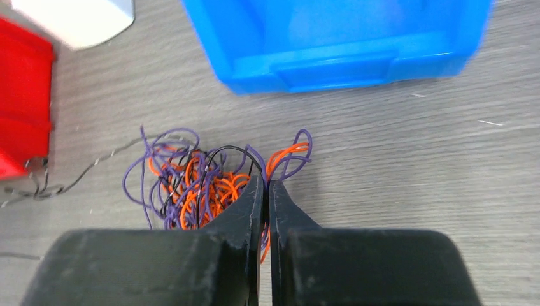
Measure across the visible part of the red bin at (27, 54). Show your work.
True size ~ 14.5 cm
Edges: (27, 30), (27, 160)
Size in the image = 160 - 30 = 130 px
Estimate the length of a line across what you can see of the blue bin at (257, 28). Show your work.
True size ~ 15.1 cm
Edges: (204, 47), (477, 47)
Size in the image = 477 - 204 = 273 px
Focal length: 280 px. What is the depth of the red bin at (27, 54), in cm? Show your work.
Depth = focal length * true size / size in the image = 280 * 14.5 / 130 = 31.2 cm
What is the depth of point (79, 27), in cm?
28.9
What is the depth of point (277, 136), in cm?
22.6
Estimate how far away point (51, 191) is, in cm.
29.9
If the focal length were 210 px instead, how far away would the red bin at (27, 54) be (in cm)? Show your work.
Depth = focal length * true size / size in the image = 210 * 14.5 / 130 = 23.4 cm
